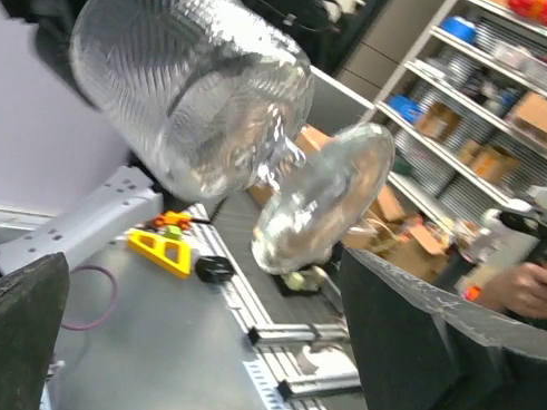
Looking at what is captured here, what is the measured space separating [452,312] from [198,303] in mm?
793

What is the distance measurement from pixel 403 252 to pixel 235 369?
105.23 inches

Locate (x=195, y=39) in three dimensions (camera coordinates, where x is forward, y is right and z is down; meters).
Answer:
(0.145, -0.024, -0.051)

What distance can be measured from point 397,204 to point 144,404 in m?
3.444

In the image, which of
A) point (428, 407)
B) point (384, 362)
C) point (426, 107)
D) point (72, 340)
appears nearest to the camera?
point (428, 407)

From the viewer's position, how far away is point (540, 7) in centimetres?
333.3

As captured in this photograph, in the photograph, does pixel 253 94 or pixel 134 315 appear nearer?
pixel 253 94

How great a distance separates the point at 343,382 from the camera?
0.873 metres

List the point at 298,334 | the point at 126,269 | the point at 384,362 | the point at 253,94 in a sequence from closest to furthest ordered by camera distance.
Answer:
the point at 384,362
the point at 253,94
the point at 126,269
the point at 298,334

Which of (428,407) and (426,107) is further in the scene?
(426,107)

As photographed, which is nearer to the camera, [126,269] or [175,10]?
[175,10]

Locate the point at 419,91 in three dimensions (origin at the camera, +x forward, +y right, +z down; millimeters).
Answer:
(4218, 1213, -957)

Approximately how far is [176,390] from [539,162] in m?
3.522

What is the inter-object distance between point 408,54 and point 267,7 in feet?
11.911

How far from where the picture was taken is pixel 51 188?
80.6 cm

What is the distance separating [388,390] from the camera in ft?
0.373

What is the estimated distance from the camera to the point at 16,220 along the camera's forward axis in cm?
76.0

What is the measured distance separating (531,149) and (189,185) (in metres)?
3.897

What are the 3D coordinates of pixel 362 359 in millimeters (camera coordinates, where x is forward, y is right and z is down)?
(130, 23, 41)

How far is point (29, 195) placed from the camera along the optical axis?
789 mm

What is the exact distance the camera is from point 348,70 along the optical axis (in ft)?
15.010

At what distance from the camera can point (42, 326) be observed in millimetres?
120

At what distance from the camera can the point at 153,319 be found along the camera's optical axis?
0.757 m
